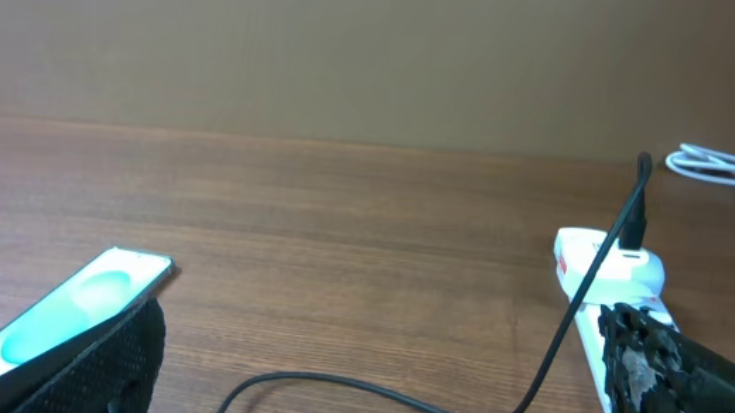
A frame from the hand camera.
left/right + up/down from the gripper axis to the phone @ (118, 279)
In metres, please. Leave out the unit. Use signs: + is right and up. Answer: -0.215, -0.167
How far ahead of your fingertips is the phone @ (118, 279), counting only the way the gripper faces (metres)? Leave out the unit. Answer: 0.216
